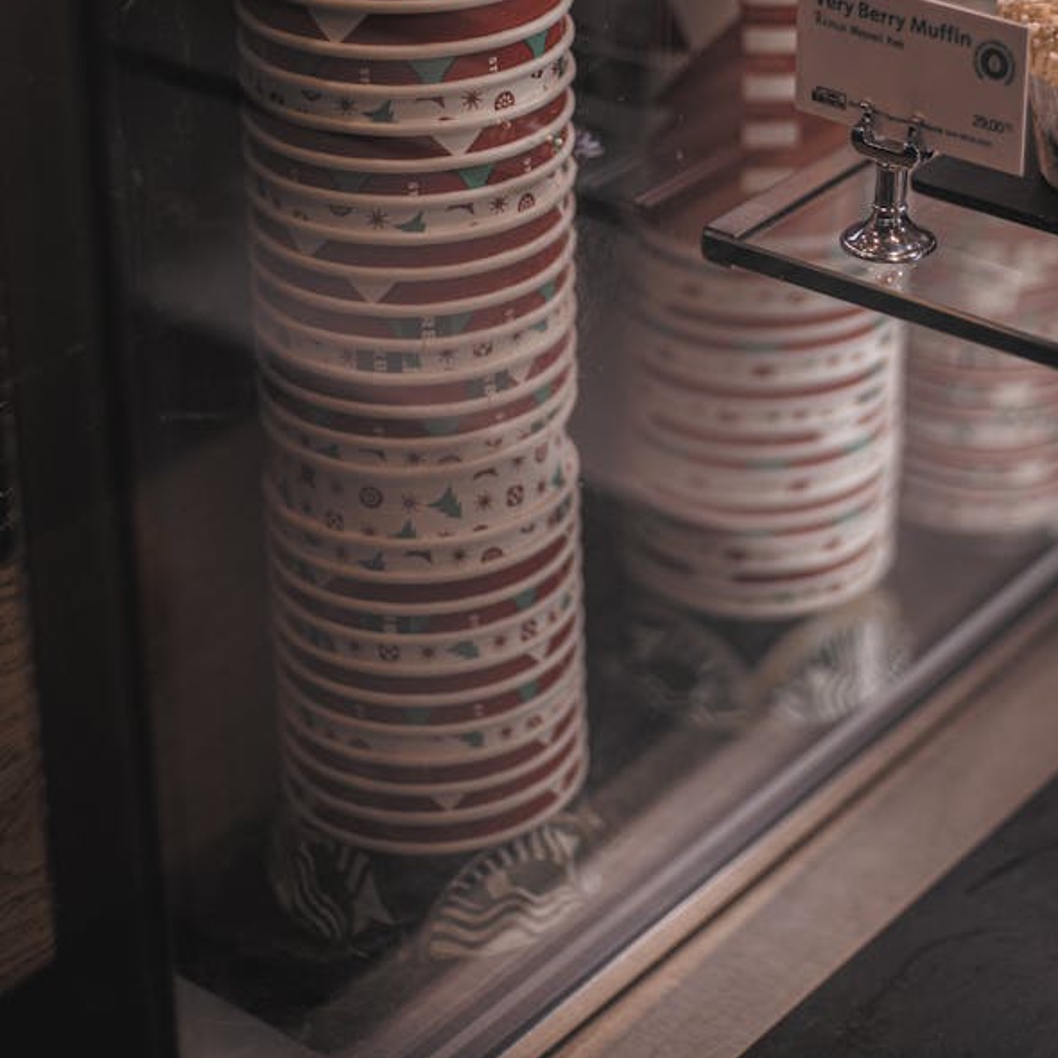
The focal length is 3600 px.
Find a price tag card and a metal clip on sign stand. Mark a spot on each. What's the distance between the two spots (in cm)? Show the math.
Price tag card: at (913, 65), depth: about 92.2 cm
Metal clip on sign stand: at (888, 196), depth: about 96.8 cm
Difference in the image plane: about 3.5 cm
Depth difference = 96.8 - 92.2 = 4.6 cm
Straight-line distance = sqrt(difference in the image plane^2 + depth difference^2) = sqrt(3.5^2 + 4.6^2) = 5.8 cm
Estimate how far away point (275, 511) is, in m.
0.950
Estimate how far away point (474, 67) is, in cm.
91.5
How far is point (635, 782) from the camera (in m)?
1.086
